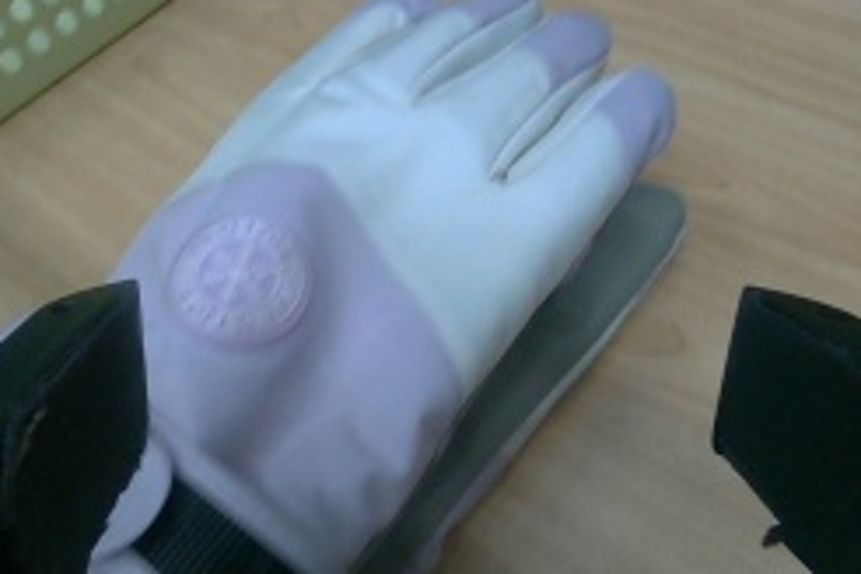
- Is the round embossed badge under 0.04 metres across?
[A] Yes
[B] No
- A
- Move the round embossed badge, not the camera: which way, horizontally, gets it centred in the image?
[A] right
[B] left
- A
